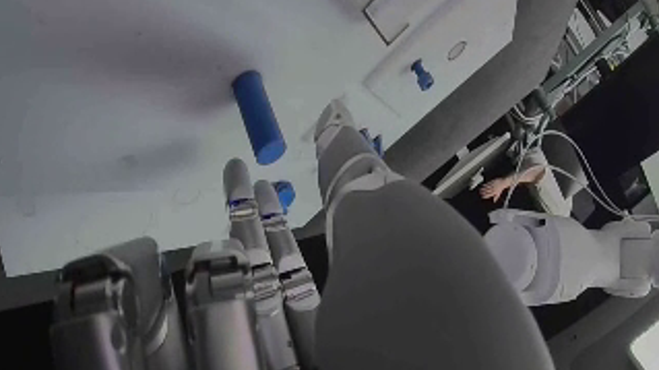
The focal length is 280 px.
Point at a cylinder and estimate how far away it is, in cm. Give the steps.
Location: (267, 139)
Endpoints: (243, 75), (274, 160)
Span in the image = √((274 − 243)² + (160 − 75)²) = 90 px
Real span ≈ 4.2 cm
Depth = focal length × real span ÷ span in the image = 280 × 4.2 ÷ 90 = 13.1 cm
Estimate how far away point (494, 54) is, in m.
0.308
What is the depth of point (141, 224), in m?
0.181
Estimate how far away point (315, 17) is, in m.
0.139
